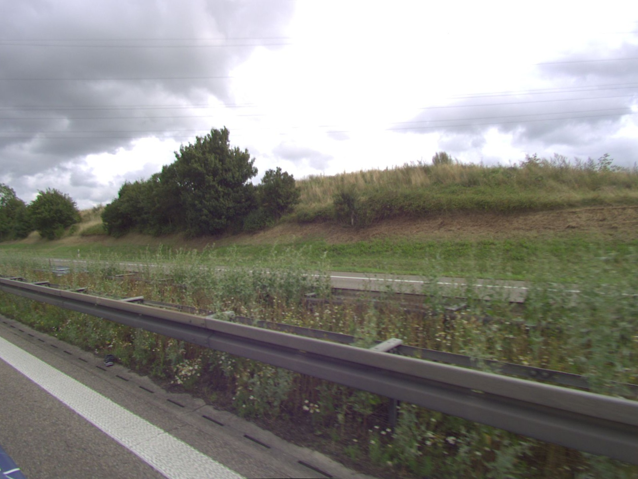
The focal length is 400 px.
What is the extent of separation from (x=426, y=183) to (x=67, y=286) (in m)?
24.3

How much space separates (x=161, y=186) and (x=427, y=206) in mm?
24394

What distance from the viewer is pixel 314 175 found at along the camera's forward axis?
132 ft

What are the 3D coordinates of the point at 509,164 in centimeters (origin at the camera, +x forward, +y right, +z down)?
(2609, 1208, -464)

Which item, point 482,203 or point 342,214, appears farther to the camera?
point 342,214

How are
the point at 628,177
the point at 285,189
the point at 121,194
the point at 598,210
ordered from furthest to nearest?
the point at 121,194 → the point at 285,189 → the point at 628,177 → the point at 598,210

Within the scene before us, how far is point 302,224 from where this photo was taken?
28.6 m

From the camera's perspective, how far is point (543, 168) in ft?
82.9

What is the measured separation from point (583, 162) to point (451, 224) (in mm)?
9684

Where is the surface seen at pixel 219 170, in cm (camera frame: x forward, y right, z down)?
(3201, -812, -550)

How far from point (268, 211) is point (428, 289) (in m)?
27.0

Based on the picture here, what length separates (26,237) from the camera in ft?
239

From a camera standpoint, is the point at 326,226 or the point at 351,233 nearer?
the point at 351,233

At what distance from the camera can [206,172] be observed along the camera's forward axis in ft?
102

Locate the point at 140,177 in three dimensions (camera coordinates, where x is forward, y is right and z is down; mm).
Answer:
(43049, -19873, -6654)

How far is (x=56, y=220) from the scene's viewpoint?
5943 cm

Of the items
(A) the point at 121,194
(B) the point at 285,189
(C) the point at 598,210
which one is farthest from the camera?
(A) the point at 121,194

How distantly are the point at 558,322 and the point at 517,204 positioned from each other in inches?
734

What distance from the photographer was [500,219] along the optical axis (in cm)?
2012

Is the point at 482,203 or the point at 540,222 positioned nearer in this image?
the point at 540,222

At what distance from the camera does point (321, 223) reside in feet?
89.8

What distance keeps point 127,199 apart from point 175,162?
767 cm

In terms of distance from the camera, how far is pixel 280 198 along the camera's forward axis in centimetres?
2989
